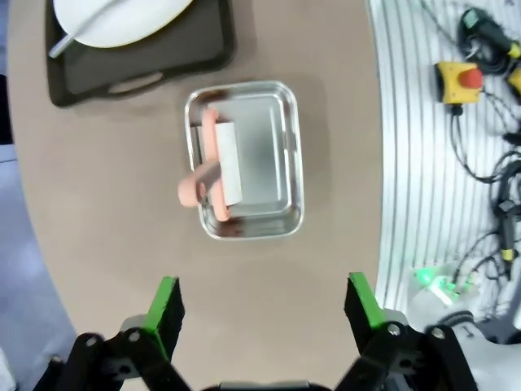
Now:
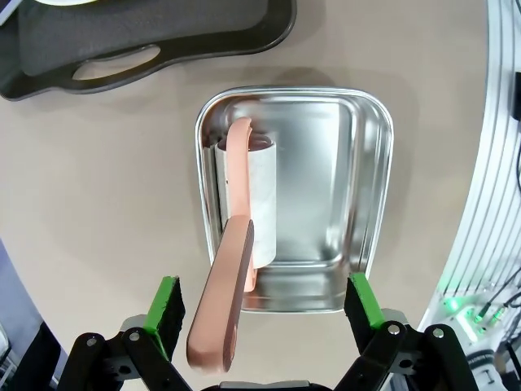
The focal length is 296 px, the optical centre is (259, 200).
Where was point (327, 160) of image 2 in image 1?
[269, 134]
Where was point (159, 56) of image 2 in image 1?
[162, 78]
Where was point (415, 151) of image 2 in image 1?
[329, 121]
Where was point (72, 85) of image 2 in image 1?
[108, 95]
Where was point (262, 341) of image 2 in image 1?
[244, 293]
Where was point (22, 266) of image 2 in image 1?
[49, 249]
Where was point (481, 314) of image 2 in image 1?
[453, 282]
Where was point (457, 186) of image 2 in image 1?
[369, 143]
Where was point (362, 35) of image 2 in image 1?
[281, 53]
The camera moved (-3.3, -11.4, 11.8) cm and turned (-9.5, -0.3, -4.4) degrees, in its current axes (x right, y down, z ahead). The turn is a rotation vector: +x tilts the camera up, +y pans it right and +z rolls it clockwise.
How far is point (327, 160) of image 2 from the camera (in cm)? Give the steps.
Match in image 1: (269, 134)
Lens distortion: small
With the camera's turn undone = (269, 134) rotated by (9.5, 0.3, 4.4) degrees = (278, 81)
Disparity in y = 81 - 160 = -79 px
Pixels from centre = 81 - 200 = -119 px
Depth = (focal length * move down - pixels from centre * move ahead) / disparity = (296 * (-11.4) - (-119) * 11.8) / (-79) = (-3374.4 - (-1404.2)) / (-79) = -1970.2 / (-79) = 24.9 cm
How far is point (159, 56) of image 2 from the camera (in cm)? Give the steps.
Match in image 1: (162, 78)
Lens distortion: too large to triangulate
Depth: about 19.1 cm
